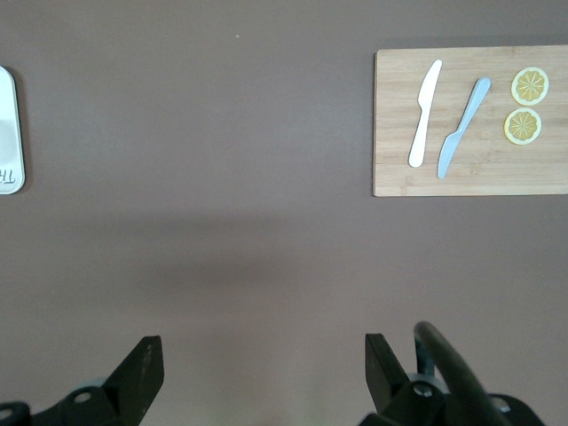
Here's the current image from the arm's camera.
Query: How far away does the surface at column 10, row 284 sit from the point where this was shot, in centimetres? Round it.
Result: 64
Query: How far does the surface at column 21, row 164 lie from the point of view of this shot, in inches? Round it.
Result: 24
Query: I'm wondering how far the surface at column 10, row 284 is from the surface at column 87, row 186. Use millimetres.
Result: 244
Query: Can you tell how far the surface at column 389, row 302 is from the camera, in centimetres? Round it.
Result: 62
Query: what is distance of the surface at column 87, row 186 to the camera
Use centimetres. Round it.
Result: 61
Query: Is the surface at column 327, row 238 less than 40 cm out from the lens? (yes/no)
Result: no
